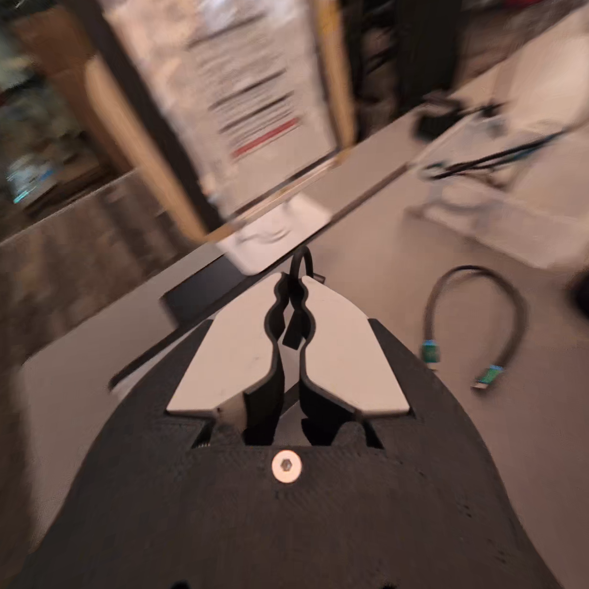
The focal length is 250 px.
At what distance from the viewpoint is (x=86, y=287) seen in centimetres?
158.2

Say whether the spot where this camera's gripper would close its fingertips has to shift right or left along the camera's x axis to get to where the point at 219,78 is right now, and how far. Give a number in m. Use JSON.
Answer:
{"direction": "left", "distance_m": 0.093}

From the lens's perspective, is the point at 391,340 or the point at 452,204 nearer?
the point at 391,340

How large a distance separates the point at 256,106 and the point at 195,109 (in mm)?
85

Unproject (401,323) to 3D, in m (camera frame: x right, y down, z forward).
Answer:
(0.176, 0.048, 0.407)

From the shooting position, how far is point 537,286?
16.03 inches

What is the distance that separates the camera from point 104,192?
7.081 feet

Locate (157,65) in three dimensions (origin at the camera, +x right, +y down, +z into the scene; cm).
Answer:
(-15.1, -25.3, 27.3)

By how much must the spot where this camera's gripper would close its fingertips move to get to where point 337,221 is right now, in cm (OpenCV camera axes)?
(9.6, -15.5, 41.0)

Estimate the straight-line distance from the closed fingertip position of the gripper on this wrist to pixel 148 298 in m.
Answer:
0.475

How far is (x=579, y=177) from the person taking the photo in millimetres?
457

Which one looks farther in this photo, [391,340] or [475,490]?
[391,340]

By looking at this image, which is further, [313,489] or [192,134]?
[192,134]

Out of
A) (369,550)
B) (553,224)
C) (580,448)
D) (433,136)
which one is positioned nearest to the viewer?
(369,550)

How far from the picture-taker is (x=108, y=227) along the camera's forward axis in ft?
6.175

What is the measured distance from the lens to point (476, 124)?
51.6 centimetres

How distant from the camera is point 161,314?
1.594 feet

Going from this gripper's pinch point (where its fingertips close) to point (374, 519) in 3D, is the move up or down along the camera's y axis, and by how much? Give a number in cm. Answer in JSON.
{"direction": "down", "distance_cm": 4.8}

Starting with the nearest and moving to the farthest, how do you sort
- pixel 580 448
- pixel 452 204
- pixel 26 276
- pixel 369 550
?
pixel 369 550 < pixel 580 448 < pixel 452 204 < pixel 26 276

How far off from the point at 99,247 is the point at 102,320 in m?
1.673

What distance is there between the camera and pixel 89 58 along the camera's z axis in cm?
170.8

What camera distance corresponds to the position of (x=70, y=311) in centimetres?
150.1

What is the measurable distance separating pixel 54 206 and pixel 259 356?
10.050 feet

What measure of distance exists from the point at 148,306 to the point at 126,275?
4.396 ft

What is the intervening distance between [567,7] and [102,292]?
16.749 ft

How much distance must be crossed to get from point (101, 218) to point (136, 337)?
2048 mm

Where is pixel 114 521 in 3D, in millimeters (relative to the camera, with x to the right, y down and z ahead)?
(-31, 40, 43)
